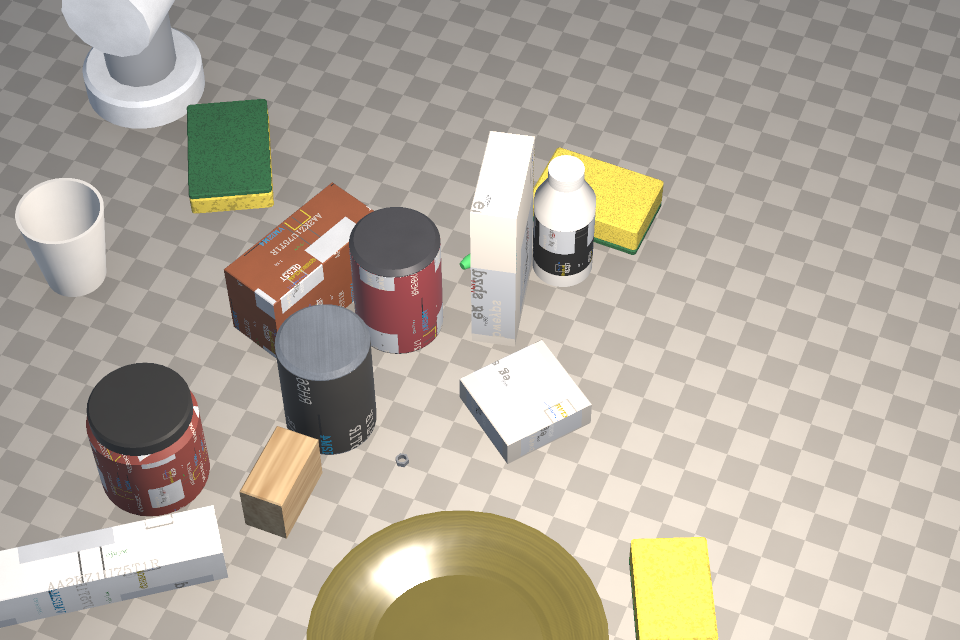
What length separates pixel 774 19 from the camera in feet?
6.116

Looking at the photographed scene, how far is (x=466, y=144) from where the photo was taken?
5.792 feet

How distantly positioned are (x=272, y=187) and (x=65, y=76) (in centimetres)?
25.6

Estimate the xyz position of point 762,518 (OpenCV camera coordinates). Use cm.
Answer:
(22.2, 15.6, 151.7)

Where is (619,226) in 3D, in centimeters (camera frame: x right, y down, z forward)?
(12.0, -8.1, 166.2)

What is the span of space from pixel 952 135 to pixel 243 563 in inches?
30.06

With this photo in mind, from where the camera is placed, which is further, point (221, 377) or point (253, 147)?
point (253, 147)

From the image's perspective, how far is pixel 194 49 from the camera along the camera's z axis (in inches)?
70.61

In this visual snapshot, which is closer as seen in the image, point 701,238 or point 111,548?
point 111,548

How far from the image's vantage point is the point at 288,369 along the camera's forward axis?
4.846ft

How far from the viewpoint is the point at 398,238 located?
155.2cm

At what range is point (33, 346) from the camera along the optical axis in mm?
1626

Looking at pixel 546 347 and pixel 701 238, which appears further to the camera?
pixel 701 238

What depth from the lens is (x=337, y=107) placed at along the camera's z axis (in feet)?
5.890

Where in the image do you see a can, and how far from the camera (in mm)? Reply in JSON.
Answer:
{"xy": [327, 376], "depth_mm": 1471}

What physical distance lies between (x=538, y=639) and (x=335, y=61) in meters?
0.645

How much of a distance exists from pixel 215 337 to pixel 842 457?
1.739ft

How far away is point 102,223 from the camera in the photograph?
1613mm
